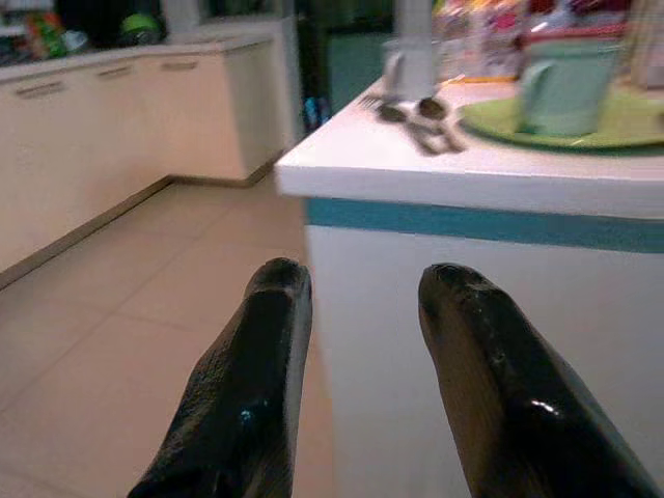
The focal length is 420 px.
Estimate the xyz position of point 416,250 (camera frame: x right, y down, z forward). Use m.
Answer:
(0.080, 0.004, 0.412)

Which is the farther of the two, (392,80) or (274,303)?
(392,80)

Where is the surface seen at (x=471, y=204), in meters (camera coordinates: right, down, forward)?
(0.117, -0.036, 0.360)

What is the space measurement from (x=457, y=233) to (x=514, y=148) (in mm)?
97

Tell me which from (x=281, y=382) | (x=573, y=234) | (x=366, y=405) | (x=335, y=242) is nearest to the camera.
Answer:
(x=281, y=382)

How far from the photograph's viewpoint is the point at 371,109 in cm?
58.7

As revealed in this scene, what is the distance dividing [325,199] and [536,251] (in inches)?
7.84

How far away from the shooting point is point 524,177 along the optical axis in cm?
33.7

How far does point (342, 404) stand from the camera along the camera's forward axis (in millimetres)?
576

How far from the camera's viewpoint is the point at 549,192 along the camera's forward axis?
33.3 centimetres

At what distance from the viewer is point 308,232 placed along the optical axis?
44.5cm

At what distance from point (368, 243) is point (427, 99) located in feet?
0.81

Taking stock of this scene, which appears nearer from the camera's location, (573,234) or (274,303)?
(274,303)

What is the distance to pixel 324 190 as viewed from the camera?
0.40m

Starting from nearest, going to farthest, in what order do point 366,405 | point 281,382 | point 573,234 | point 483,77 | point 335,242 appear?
point 281,382, point 573,234, point 335,242, point 366,405, point 483,77

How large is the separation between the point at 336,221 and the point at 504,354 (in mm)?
364

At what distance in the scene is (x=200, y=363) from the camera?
0.07 metres

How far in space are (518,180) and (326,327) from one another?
278 millimetres

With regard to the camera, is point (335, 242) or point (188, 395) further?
point (335, 242)

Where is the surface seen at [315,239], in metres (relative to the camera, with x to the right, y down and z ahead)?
(-0.020, -0.008, 0.446)

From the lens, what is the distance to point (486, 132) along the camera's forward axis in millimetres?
442

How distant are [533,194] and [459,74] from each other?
434 mm

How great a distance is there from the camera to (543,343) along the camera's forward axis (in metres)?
0.07
